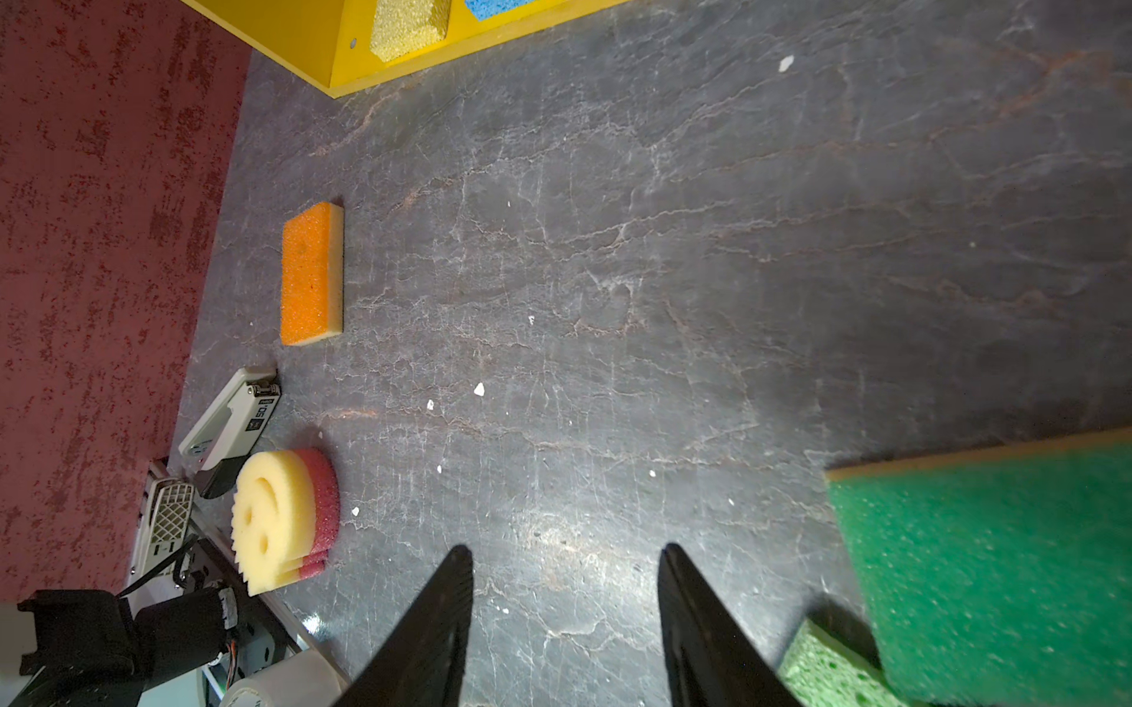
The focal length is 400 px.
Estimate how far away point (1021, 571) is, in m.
0.128
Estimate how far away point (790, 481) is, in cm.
17.6
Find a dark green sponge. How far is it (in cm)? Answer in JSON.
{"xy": [988, 538], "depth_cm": 13.3}
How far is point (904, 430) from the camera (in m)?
0.159
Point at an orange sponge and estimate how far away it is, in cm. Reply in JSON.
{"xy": [312, 231], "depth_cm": 36.7}
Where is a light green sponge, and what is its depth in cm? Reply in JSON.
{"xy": [827, 676], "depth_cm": 15.1}
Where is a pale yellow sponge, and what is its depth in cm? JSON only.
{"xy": [410, 23], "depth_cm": 30.8}
